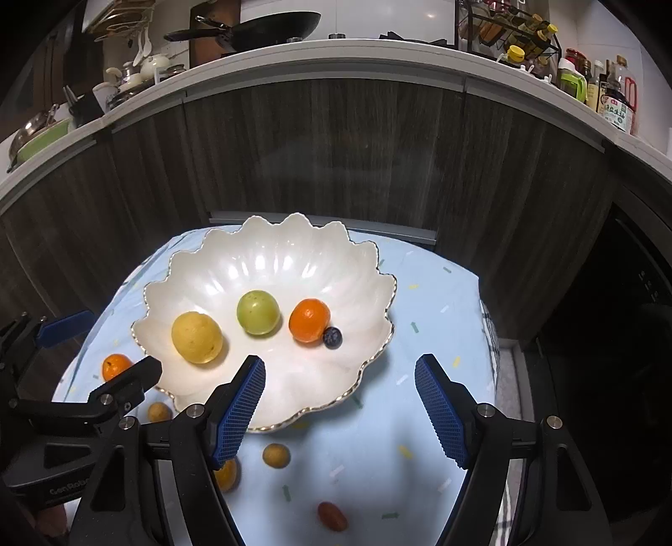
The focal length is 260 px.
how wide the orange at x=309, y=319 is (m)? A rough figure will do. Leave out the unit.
0.04

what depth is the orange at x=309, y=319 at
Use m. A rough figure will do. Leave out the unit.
0.25

